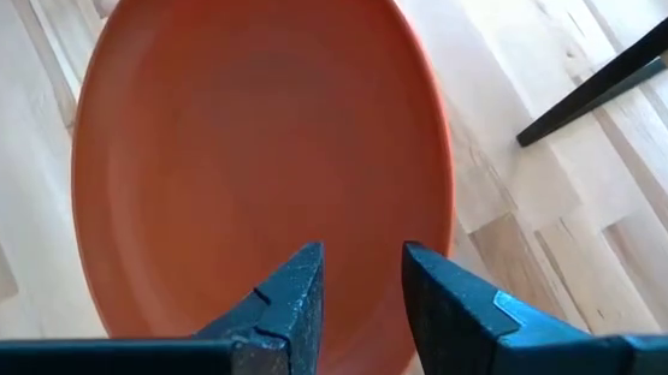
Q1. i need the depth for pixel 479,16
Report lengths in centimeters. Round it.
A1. 32 cm

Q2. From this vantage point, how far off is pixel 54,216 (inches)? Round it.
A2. 12 in

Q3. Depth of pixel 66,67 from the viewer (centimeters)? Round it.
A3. 31 cm

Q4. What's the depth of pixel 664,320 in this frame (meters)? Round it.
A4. 0.28 m

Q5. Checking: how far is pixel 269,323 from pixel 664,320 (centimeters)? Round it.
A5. 34 cm

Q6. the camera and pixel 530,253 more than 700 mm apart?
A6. nope

